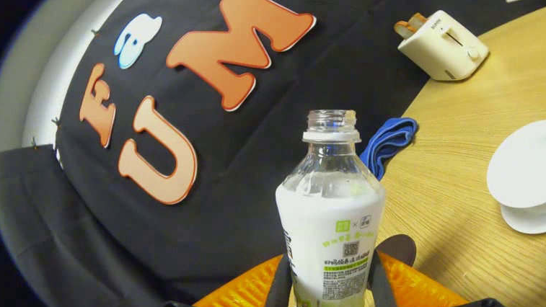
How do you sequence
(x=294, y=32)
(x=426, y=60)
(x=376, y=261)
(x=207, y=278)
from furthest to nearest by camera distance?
(x=207, y=278), (x=294, y=32), (x=426, y=60), (x=376, y=261)

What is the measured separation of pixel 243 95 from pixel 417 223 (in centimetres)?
49.8

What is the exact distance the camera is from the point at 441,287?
65 millimetres

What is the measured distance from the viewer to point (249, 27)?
0.54m

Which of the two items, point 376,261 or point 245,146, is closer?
point 376,261

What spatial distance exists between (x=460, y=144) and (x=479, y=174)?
0.09 metres

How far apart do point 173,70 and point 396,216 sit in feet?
2.24

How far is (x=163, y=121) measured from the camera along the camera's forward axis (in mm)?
625

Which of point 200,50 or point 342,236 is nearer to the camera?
point 342,236

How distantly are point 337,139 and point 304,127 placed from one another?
485 mm

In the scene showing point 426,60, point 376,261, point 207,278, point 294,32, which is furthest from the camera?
point 207,278

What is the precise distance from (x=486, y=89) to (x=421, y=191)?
237 mm

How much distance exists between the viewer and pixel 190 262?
66.3cm

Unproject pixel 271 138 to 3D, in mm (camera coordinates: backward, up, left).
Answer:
(-582, 42, 4)

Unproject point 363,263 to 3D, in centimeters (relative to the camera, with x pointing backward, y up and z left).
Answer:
(-9.1, -5.9, -4.0)

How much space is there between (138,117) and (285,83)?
487 millimetres

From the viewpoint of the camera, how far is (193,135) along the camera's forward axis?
60.9cm

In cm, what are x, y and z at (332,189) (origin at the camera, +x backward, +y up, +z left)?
(-8.7, -1.6, -2.3)

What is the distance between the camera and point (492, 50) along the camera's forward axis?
27.3 centimetres

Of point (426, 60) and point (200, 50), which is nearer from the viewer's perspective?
point (426, 60)

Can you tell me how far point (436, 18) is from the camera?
29.6 cm

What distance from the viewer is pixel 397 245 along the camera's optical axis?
0.22 meters

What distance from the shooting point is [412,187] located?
0.937ft
